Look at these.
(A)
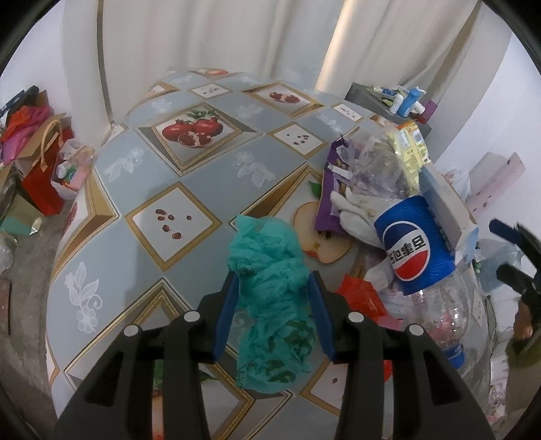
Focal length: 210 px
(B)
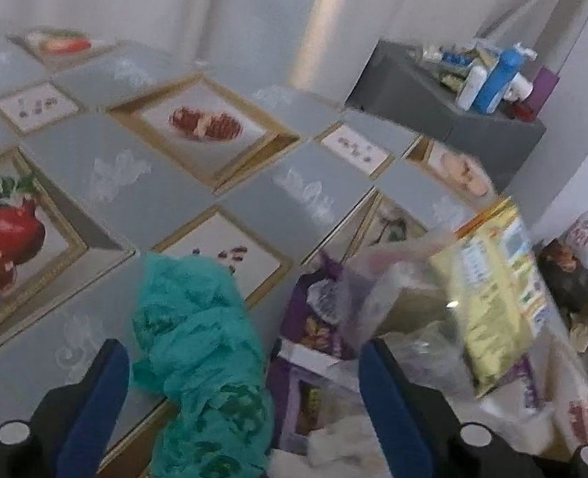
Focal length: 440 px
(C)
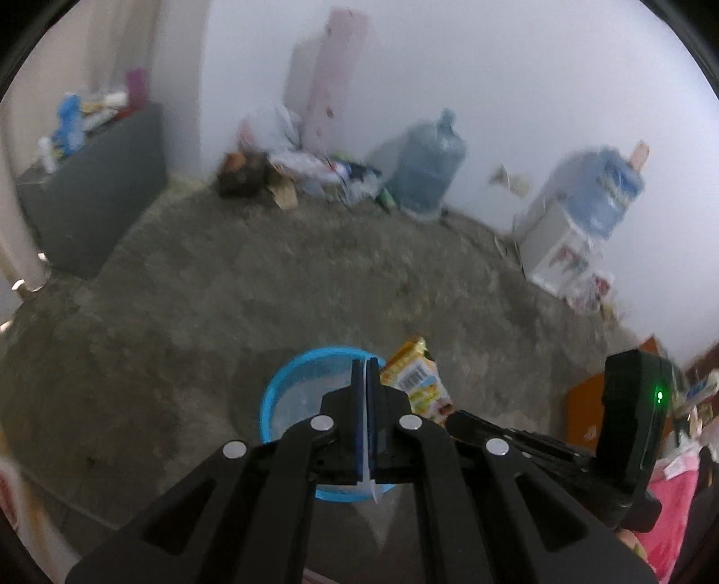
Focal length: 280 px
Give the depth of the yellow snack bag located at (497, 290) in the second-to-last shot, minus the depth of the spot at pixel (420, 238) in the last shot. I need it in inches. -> -32.1 inches
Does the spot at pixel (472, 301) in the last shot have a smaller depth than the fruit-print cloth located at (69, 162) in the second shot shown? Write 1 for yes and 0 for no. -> 0
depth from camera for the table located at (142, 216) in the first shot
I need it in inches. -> roughly 6.4 inches
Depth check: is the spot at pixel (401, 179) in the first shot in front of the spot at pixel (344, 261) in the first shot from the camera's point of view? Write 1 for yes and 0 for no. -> 0
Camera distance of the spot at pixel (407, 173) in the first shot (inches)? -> roughly 8.6 inches
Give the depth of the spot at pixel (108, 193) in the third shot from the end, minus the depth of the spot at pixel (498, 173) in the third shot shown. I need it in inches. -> -35.3 inches
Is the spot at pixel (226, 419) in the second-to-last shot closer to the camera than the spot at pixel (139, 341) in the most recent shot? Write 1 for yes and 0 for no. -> 1
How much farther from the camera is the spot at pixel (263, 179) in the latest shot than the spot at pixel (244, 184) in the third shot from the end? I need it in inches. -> 27.7 inches
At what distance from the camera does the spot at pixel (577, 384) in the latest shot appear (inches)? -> roughly 32.7 inches
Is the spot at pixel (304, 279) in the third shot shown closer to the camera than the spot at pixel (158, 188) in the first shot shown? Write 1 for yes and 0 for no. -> 0
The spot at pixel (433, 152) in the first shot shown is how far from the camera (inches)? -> roughly 39.3 inches
